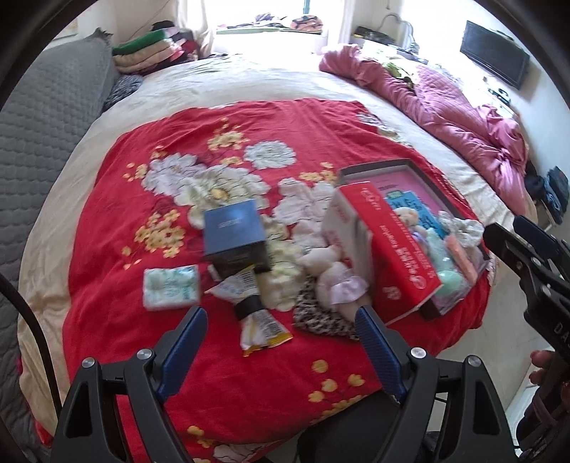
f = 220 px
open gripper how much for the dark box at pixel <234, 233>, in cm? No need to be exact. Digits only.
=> 7
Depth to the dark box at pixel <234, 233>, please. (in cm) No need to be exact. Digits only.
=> 26
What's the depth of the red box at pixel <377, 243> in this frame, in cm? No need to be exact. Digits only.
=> 23
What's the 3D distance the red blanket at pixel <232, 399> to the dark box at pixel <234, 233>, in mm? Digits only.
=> 199
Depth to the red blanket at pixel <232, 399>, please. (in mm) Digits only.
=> 204
